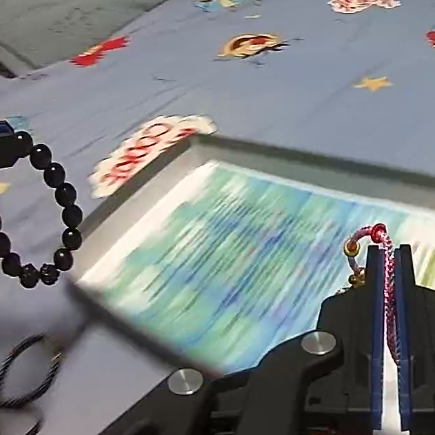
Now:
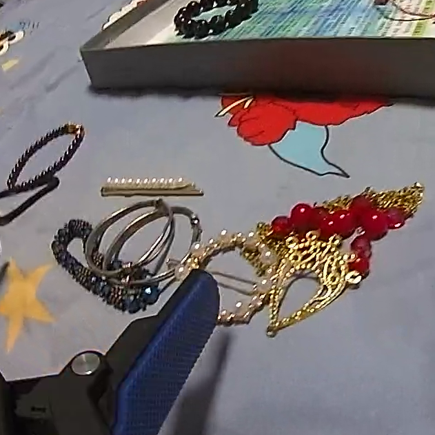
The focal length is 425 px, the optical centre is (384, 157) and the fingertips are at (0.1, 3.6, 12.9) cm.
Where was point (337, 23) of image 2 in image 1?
[324, 284]
